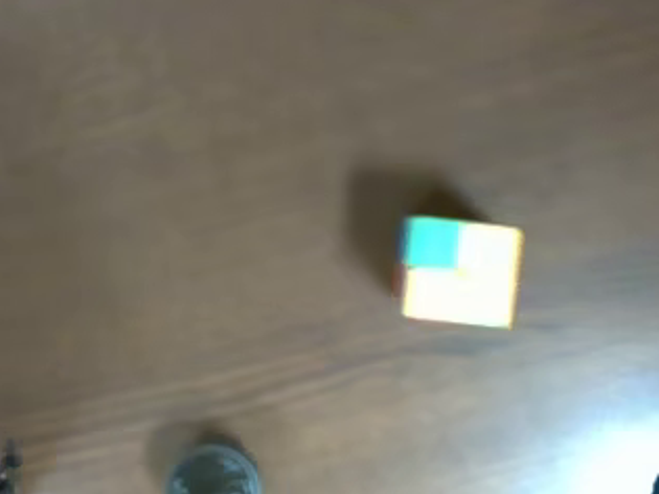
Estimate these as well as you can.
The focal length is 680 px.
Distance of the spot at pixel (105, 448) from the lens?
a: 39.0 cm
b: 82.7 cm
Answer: a
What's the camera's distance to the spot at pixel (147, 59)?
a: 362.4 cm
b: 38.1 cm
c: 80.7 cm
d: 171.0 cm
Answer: b
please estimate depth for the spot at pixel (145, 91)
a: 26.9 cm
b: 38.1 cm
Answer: b
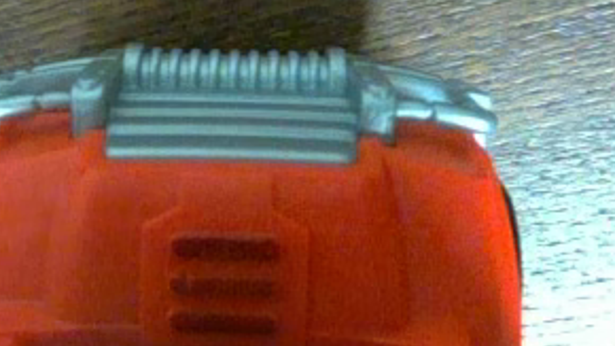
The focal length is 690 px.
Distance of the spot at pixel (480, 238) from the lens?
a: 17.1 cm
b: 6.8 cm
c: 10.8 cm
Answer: b
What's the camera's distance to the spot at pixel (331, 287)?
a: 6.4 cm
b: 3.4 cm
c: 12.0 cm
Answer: a
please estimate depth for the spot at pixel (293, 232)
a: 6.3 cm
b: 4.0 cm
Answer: a
